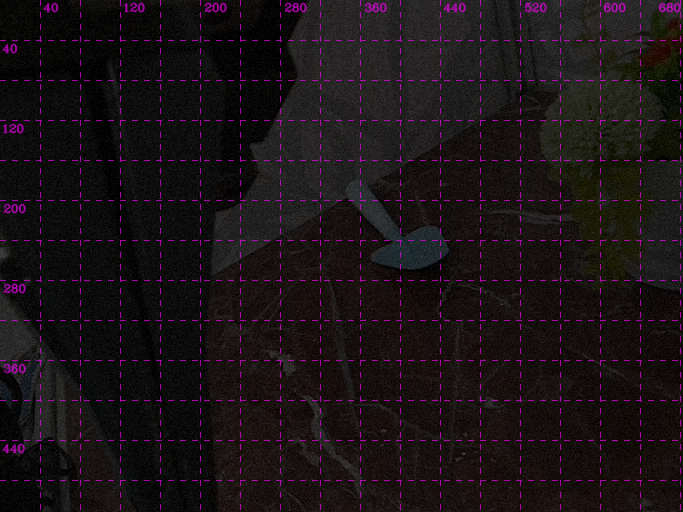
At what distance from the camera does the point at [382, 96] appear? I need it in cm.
About 84.1 cm from the camera.
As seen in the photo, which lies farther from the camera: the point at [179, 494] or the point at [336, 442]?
Looks like the point at [336, 442].
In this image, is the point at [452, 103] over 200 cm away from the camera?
No
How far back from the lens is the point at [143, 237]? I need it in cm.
Approximately 9.0 cm.
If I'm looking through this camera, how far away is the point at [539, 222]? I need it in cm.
61.7 cm.
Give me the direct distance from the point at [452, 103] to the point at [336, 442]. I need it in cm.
Straight line: 57.2 cm.
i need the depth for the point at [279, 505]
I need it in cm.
About 42.7 cm from the camera.
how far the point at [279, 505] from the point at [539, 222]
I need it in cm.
My estimate is 36.1 cm.
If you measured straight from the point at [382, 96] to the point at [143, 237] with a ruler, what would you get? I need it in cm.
I get 78.2 cm.
